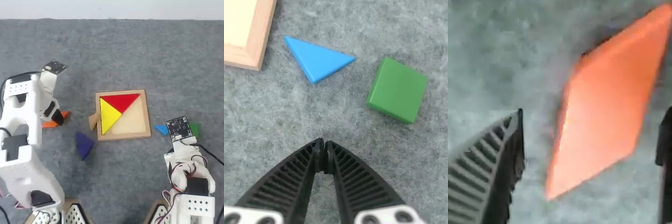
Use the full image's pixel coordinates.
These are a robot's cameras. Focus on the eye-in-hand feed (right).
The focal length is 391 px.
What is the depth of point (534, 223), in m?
0.15
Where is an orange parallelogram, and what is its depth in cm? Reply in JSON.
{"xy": [611, 94], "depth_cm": 11.3}
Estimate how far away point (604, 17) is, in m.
0.12
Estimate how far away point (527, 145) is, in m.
0.13
